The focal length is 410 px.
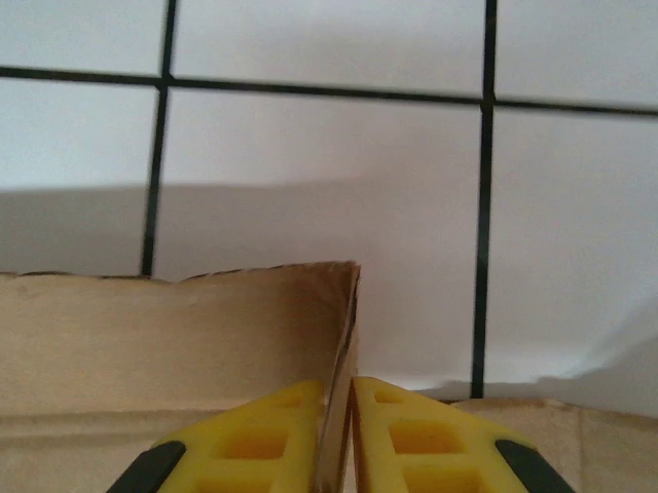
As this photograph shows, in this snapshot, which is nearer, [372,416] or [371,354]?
[372,416]

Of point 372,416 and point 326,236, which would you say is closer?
point 372,416

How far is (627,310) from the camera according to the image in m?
0.120

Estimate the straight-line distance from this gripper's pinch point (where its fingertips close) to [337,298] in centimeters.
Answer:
3.2

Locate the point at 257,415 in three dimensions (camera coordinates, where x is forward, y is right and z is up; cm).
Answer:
(7.3, -1.3, -3.0)

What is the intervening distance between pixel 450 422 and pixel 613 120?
0.110 metres

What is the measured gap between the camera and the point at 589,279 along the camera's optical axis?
120 millimetres

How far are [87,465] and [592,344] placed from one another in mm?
152

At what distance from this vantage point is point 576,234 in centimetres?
12.1

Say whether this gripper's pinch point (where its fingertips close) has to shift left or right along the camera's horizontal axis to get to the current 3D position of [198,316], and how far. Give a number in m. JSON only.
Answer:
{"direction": "left", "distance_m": 0.040}

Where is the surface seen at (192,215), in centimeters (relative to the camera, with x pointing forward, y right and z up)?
(12.2, -4.1, 1.1)

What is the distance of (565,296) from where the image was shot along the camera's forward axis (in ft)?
0.393

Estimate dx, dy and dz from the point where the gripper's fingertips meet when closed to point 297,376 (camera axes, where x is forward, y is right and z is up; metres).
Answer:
(0.024, -0.011, -0.002)

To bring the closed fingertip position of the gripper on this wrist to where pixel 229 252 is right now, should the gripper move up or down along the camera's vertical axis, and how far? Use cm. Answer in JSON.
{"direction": "up", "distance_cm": 3.4}

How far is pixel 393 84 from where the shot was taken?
0.124m

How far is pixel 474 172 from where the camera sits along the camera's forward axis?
12.2cm

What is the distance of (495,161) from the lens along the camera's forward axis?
4.83 inches

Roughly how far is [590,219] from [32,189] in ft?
0.556

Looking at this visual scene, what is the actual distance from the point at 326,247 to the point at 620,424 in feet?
0.329

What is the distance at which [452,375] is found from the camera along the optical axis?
11.8 cm

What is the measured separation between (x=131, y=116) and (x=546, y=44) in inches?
5.13

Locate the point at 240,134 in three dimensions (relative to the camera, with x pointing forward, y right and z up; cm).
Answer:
(12.3, -2.7, 3.6)

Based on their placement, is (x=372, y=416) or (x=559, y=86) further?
(x=559, y=86)

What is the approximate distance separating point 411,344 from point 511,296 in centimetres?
3.3

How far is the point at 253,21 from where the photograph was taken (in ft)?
0.412
